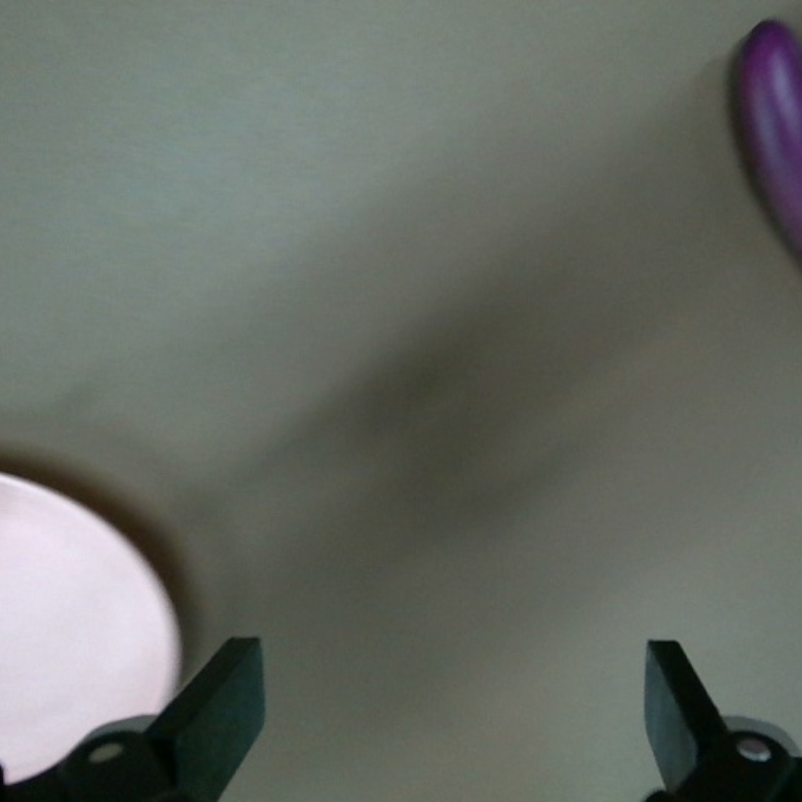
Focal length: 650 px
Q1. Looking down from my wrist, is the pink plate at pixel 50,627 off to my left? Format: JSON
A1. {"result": true}

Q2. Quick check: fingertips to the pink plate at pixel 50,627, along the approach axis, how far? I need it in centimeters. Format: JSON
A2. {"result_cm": 15.0}

